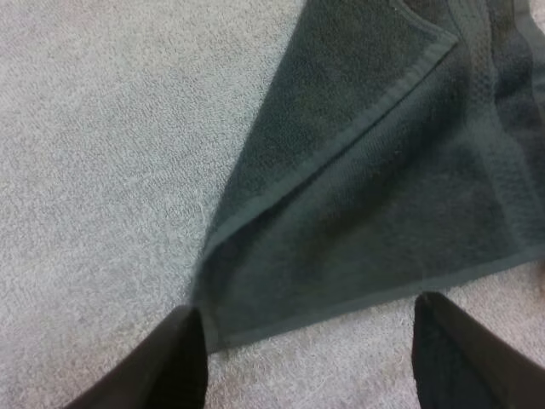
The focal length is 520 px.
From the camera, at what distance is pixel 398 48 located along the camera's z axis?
1.131 feet

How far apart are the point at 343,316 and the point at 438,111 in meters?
0.140

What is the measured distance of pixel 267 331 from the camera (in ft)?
0.974

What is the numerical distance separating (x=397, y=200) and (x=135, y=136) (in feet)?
0.564

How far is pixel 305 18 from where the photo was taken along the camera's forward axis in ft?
1.204

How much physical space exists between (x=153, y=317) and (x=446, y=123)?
21.3 cm

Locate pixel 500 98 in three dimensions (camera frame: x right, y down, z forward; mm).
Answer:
(137, -73, 330)

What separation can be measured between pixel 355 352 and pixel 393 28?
0.213 metres

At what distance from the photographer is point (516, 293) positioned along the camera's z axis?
321mm

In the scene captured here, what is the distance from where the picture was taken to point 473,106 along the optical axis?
32.7cm

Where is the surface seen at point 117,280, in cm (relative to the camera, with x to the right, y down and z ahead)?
(-9.9, 4.0, 30.9)

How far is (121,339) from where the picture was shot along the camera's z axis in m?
0.298

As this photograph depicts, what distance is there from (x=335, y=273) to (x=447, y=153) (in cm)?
10.4

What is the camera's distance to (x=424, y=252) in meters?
0.301

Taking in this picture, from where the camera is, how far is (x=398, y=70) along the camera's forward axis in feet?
1.110

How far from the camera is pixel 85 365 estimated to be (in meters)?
0.292

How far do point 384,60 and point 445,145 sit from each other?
0.070 m

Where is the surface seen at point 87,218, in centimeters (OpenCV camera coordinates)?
(-12.0, 0.3, 31.9)
